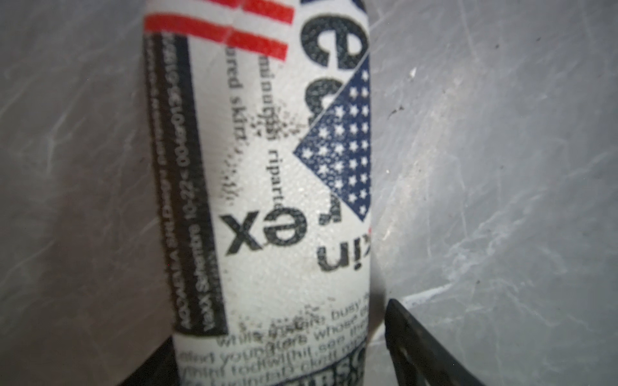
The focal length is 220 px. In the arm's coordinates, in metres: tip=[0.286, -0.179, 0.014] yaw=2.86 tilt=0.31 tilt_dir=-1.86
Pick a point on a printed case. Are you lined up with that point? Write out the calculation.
Printed case: pixel (267, 200)
Going straight down, the gripper lands at: (303, 309)
Error right in the picture ≈ -0.008 m
Error up in the picture ≈ 0.054 m
Picture right, in the arm's axes = (cos(yaw), sin(yaw)) = (cos(2.86), sin(2.86)) = (-0.961, 0.278)
Picture up, in the arm's axes = (-sin(yaw), cos(yaw)) = (-0.278, -0.961)
Move = error right · picture right + error up · picture up = -0.008 · (-0.961, 0.278) + 0.054 · (-0.278, -0.961) = (-0.007, -0.054) m
Goal = tip + move = (0.286, -0.179) + (-0.007, -0.054) = (0.279, -0.233) m
Distance to move = √((-0.007)² + (-0.054)²) = 0.054 m
Lined up (within 0.02 m)? 0.054 ≥ 0.02, so no
